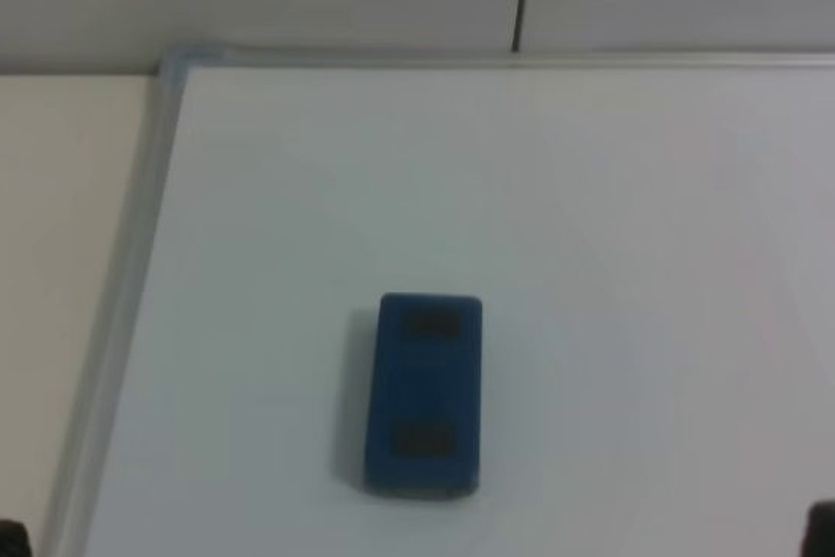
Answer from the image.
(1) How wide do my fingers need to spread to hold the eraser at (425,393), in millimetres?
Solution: 54 millimetres
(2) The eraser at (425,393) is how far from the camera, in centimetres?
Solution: 46.1 centimetres
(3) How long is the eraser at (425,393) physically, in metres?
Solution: 0.109 metres
